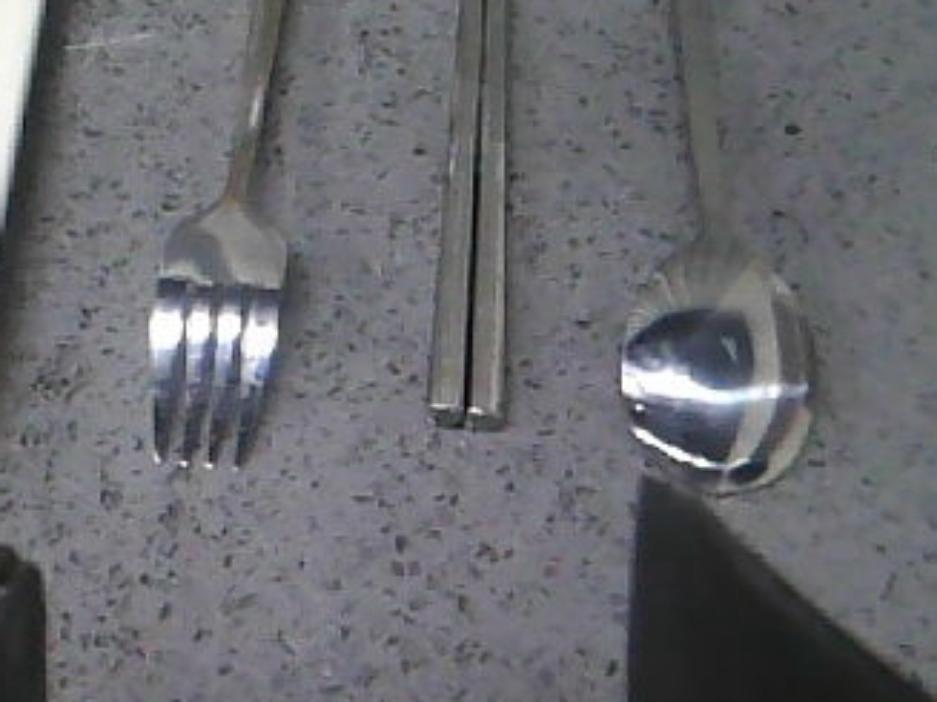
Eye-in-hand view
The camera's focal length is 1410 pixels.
Question: Is the spoon located at <717, 336> on the left or right of the gripper as seen in the photo?
Answer: Right.

Question: Is the fork located at <216, 316> on the left or right of the gripper as seen in the photo?
Answer: Left.

Question: how far in front of the tool tip is the spoon located at <717, 336>, along the approach
Answer: 15.3 centimeters.

Question: From the tips of the fingers, how far forward along the approach axis is the fork located at <216, 316>?
Answer: 15.2 centimeters.

